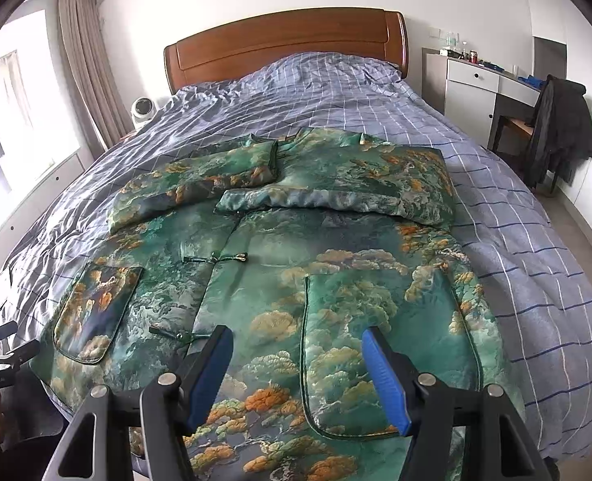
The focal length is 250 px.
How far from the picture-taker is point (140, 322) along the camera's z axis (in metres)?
0.21

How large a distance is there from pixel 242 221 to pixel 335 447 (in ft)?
0.88

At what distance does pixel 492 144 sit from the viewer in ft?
4.73

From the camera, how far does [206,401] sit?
0.07m

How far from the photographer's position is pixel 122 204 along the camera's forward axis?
14.75 inches

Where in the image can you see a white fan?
[142, 108]

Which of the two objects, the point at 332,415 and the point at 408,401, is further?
the point at 332,415

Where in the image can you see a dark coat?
(562, 122)

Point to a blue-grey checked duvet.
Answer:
[524,265]

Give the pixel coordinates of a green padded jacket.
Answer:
(301,274)

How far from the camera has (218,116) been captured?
965 millimetres

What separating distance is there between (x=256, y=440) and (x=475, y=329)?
18.5 centimetres

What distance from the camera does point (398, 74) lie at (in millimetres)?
1058

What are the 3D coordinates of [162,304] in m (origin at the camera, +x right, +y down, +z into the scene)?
(-0.136, 0.063, 0.224)

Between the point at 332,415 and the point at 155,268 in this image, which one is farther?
the point at 155,268

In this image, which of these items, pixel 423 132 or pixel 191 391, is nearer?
pixel 191 391

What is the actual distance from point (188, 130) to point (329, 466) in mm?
1008

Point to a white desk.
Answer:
(484, 86)

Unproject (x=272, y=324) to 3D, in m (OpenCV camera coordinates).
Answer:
(-0.019, 0.066, 0.190)

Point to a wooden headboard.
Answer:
(284, 41)

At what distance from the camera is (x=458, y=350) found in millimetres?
147

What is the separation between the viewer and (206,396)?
70 millimetres

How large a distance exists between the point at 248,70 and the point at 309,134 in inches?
57.77
